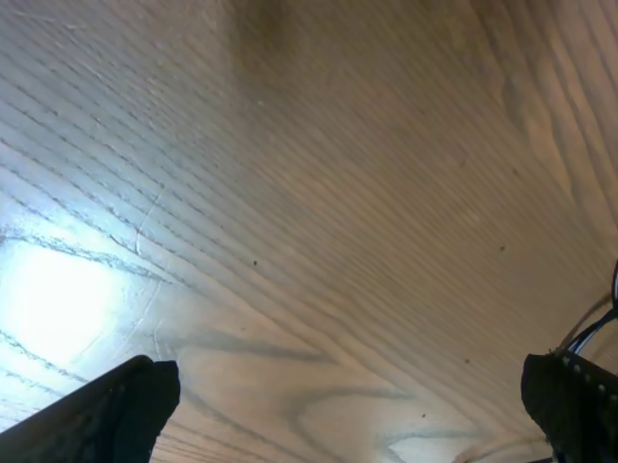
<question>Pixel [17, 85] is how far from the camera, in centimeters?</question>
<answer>16.9 centimeters</answer>
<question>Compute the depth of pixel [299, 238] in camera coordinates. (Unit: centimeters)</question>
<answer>22.5 centimeters</answer>
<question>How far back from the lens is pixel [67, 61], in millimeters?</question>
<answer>169 millimeters</answer>
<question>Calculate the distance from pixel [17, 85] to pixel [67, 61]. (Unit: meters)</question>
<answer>0.021 meters</answer>
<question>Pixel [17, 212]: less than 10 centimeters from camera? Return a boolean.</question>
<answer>false</answer>
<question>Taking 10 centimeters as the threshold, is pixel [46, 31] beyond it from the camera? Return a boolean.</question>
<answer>true</answer>
